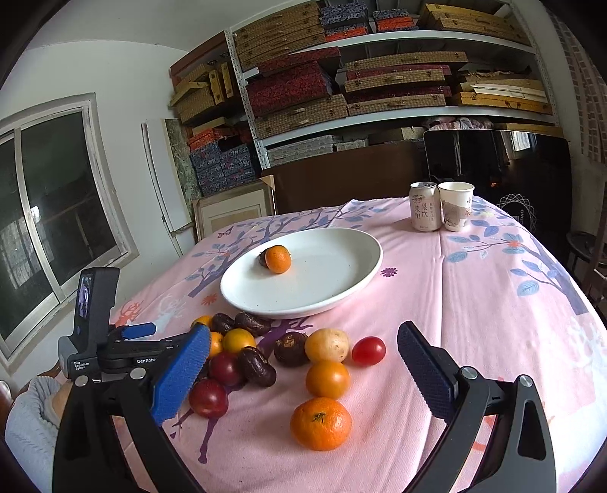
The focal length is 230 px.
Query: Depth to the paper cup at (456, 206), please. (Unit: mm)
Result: 348 mm.
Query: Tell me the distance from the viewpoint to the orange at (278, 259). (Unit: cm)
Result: 37.8 cm.
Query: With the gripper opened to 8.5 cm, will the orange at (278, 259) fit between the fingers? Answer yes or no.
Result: Yes.
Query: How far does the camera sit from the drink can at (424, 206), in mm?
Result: 389 mm.
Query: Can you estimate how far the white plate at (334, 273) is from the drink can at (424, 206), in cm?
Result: 21.6 cm.
